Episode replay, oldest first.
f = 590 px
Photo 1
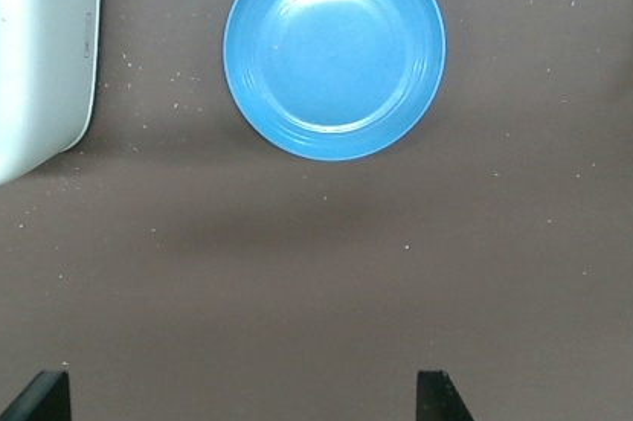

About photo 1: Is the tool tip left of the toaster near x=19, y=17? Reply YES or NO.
NO

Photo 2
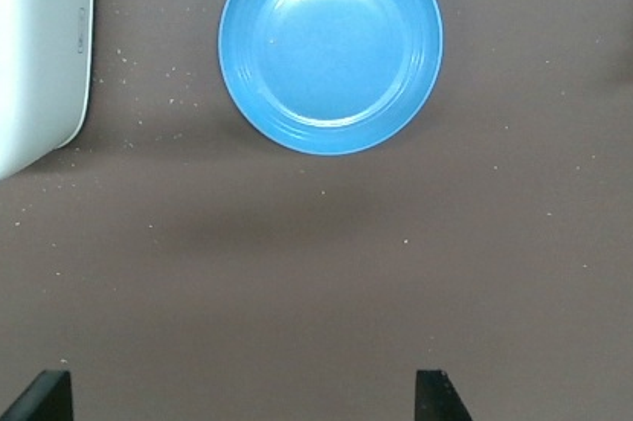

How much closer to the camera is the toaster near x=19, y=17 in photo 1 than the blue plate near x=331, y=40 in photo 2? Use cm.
15.6 cm

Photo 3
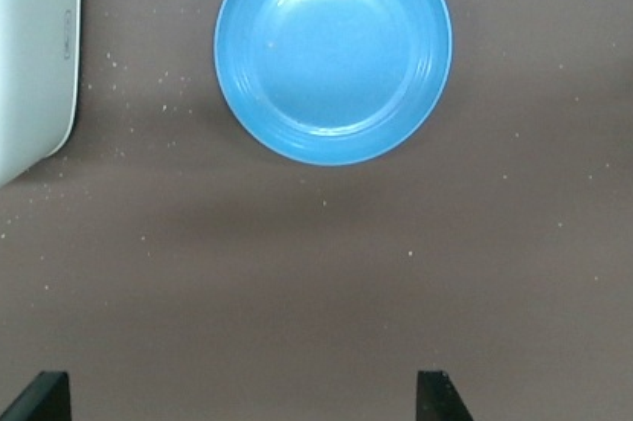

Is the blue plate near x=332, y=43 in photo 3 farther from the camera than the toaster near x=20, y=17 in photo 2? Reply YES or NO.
YES

